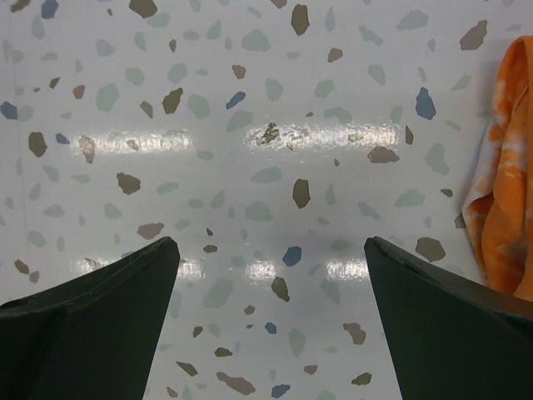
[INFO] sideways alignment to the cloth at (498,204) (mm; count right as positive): 135
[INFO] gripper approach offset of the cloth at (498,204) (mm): 42
